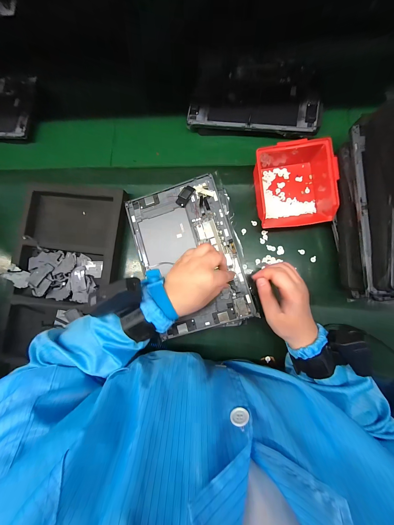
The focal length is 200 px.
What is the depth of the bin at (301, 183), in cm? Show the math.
Edge pixels: (297, 139), (297, 227)
True size ≈ 15.7 cm
Apparent size = 227 − 139 = 88 px
Distance = focal length × true size / apparent size = 200 × 15.7 / 88 = 35.7 cm
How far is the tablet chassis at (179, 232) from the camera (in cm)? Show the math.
Edge pixels: (173, 185), (212, 328)
True size ≈ 25.8 cm
Apparent size = √((212 − 173)² + (328 − 185)²) = 148 px
Distance = focal length × true size / apparent size = 200 × 25.8 / 148 = 34.9 cm
